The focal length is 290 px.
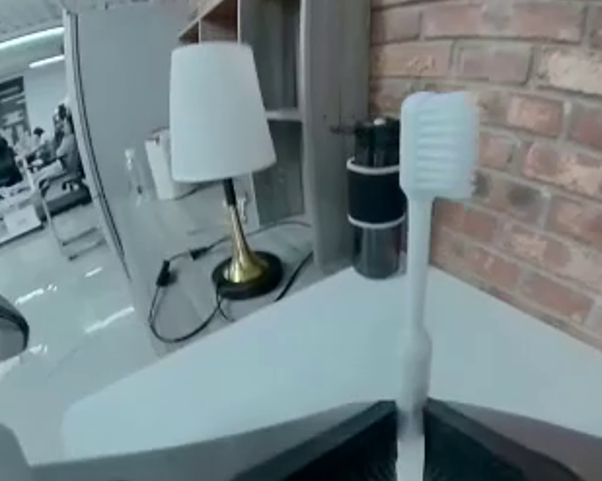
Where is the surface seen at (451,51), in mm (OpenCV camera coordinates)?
(192, -278, 347)

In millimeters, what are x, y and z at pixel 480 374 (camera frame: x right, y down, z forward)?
(204, 163, 284)

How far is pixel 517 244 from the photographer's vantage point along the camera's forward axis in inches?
13.34

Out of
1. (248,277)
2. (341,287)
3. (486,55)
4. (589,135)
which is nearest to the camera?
(589,135)

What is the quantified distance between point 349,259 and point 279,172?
0.304 meters

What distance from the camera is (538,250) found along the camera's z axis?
12.25 inches

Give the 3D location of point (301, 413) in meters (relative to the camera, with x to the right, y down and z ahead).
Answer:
(-0.009, 0.185, 0.297)

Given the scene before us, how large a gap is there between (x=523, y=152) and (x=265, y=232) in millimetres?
577

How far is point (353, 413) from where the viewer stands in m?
0.092

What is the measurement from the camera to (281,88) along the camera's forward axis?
2.240 feet

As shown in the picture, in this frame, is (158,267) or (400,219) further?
(158,267)

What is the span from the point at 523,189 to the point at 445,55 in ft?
0.749

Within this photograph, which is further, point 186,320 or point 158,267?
point 158,267

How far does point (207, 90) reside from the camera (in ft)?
1.285

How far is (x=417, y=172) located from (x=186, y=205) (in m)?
0.993

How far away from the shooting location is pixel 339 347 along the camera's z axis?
37.0 cm

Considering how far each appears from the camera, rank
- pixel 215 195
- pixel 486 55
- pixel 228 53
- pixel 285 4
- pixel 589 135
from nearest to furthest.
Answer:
pixel 589 135 < pixel 486 55 < pixel 228 53 < pixel 285 4 < pixel 215 195

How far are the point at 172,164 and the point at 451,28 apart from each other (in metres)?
0.442

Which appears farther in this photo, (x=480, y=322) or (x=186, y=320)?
(x=186, y=320)

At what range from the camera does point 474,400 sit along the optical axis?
25.8 centimetres

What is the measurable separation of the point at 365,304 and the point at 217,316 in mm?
239

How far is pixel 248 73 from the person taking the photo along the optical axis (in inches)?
15.86

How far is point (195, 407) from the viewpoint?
0.324 meters
